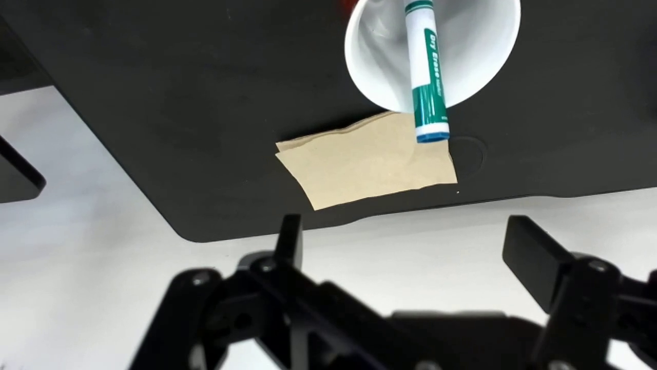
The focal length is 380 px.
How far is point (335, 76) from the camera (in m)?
0.317
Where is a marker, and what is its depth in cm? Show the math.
Pixel: (432, 125)
Edge pixels: (410, 71), (440, 69)
Span in the image = √((440 − 410)² + (71 − 69)²) = 30 px
Physical span ≈ 1.6 cm
Distance from the camera = focal length × physical span ÷ span in the image = 380 × 1.6 ÷ 30 = 20.3 cm
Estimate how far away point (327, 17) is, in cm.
28.1
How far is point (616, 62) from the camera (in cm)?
31.4
